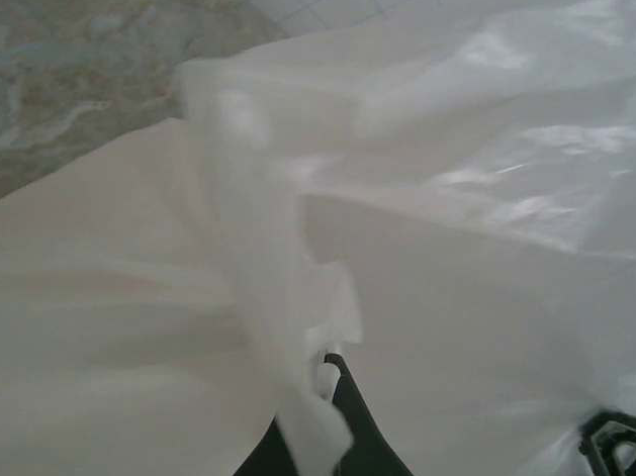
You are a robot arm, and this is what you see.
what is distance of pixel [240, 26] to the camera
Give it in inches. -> It's 18.4 inches away.
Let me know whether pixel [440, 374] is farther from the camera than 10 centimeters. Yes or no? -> Yes
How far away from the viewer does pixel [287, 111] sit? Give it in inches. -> 7.3 inches, roughly.
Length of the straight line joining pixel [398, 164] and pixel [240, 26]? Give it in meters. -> About 0.375 meters.
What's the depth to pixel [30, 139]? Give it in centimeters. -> Around 25.9 centimeters.
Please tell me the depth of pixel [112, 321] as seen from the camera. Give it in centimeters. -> 16.0 centimeters from the camera.
